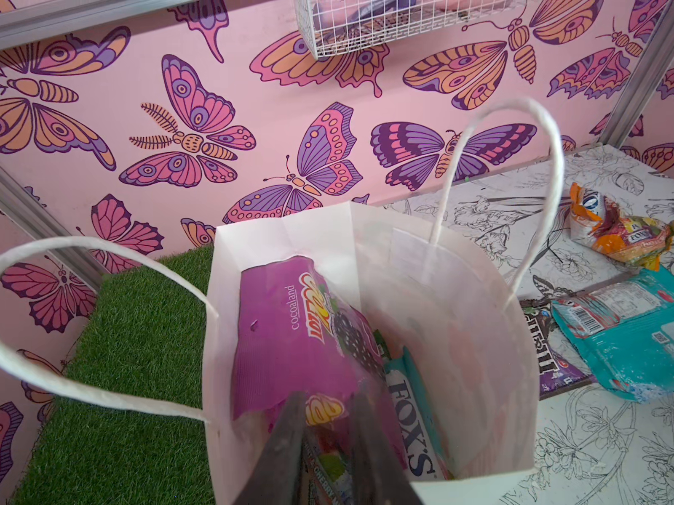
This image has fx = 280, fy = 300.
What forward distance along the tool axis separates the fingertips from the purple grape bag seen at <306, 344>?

about 0.072 m

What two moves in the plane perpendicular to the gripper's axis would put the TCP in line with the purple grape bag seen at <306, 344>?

0.014 m left, 0.045 m down

